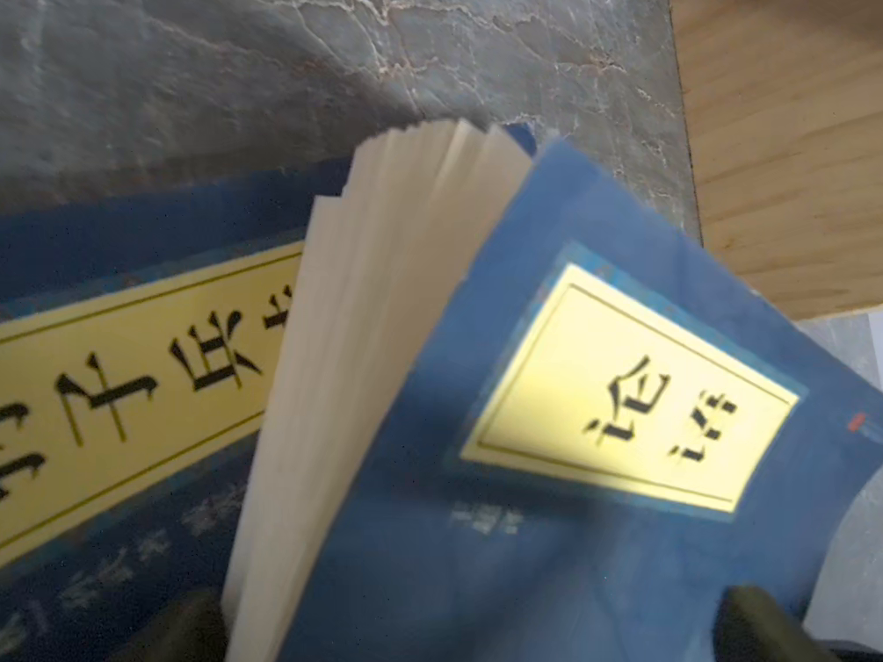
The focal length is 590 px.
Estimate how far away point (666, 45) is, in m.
0.32
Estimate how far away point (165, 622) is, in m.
0.08
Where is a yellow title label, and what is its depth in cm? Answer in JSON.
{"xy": [626, 408], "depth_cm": 11.4}
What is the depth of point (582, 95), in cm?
24.7
